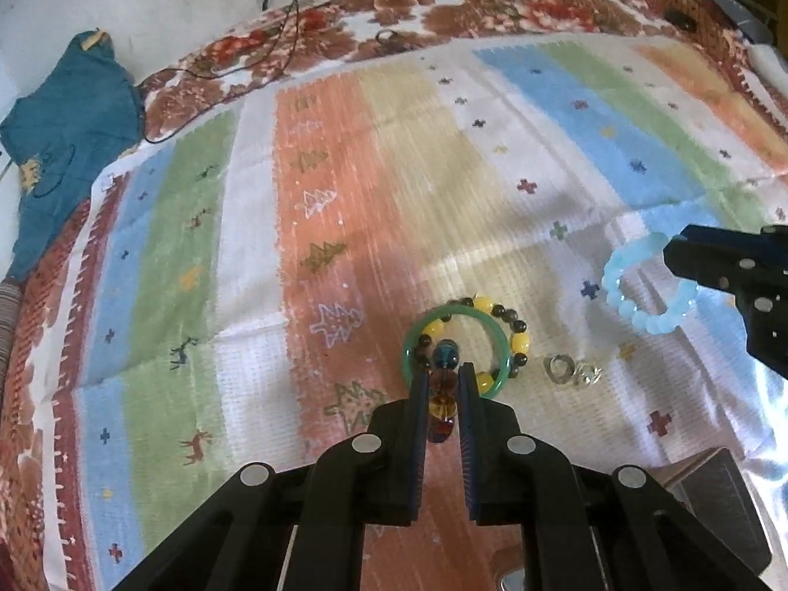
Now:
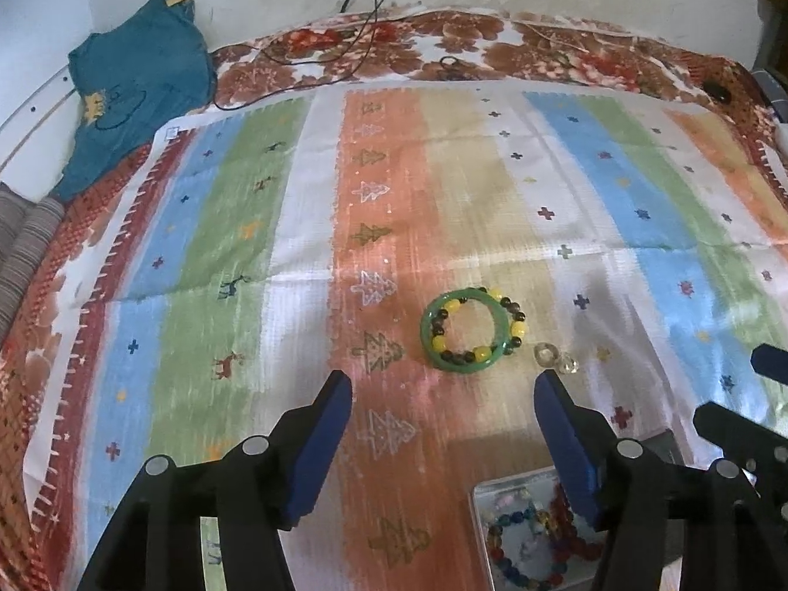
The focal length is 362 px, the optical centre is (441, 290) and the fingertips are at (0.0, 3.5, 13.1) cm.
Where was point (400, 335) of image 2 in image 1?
[379, 378]
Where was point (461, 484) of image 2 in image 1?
[485, 545]
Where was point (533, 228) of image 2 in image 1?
[515, 208]
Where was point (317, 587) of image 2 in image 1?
out of view
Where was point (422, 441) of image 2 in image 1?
[429, 505]
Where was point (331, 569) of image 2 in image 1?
out of view
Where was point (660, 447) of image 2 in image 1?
[714, 466]
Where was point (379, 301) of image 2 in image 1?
[346, 339]
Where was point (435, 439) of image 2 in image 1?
[444, 500]
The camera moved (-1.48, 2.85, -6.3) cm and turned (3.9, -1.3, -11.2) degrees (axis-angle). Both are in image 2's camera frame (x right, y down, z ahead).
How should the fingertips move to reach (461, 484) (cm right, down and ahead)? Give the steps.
In image 1: (485, 545)
Lens distortion: too large to triangulate
Depth by eye ≈ 22.1 cm
Right of the camera ≈ 1.4 cm
Down from the camera ≈ 13.2 cm
Offset = (right, down, depth) − fingertips = (1.4, 13.2, 22.1) − (0.0, 3.5, 13.1) = (1.4, 9.7, 9.0) cm
Would closing now pinch that exact spot? no
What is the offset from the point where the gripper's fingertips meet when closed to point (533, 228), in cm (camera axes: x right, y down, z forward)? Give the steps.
In image 1: (515, 208)
Lens distortion: small
Without the rotation = (515, 208) rotated by (-3.9, 1.3, 11.2) degrees = (535, 250)
Parallax in y = 250 − 228 = 22 px
Pixels from centre = 250 − 290 = -40 px
Depth = (focal length × move down − pixels from centre × move ahead) / parallax = (362 × 2.85 − (-40) × (-6.3)) / 22 = (1031.7 − 252) / 22 = 779.7 / 22 = 35.4 cm
Right of the camera ≈ 9.3 cm
Down from the camera ≈ -6.3 cm
Offset = (right, down, depth) − fingertips = (9.3, -6.3, 35.4) − (0.0, 3.5, 13.1) = (9.3, -9.8, 22.3) cm
Would closing now pinch that exact spot? no
